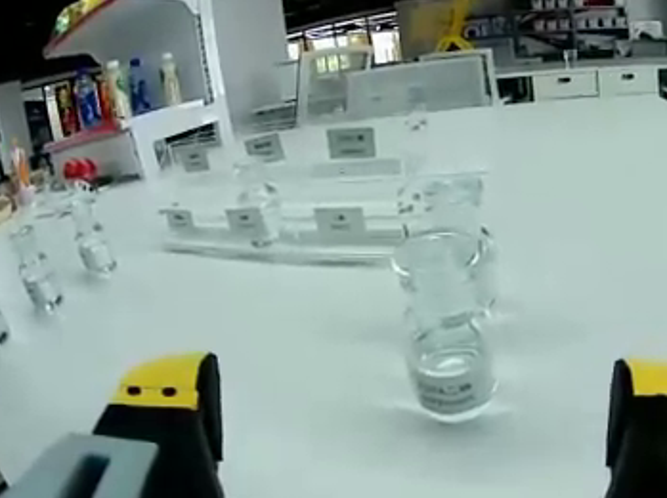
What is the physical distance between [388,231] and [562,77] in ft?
7.263

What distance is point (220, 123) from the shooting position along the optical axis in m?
1.269

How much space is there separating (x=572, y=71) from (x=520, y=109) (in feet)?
4.779

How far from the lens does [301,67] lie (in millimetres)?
1458

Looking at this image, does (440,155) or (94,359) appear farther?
(440,155)

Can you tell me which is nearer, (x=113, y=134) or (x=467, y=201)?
(x=467, y=201)

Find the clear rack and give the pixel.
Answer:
[304,210]

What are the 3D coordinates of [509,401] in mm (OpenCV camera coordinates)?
(86, 84, 187)

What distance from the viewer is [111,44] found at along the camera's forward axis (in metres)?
1.253

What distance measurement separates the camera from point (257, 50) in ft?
10.466

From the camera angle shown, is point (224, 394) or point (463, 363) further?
point (224, 394)

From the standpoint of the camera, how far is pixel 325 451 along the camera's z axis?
0.626 feet

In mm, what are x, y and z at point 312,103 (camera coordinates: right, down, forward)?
(-100, -597, 1609)

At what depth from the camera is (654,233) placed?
269mm

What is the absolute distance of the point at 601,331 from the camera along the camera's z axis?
0.669ft

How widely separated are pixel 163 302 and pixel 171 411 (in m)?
0.312

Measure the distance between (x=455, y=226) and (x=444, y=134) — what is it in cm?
61.6

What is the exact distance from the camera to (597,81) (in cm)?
180.6
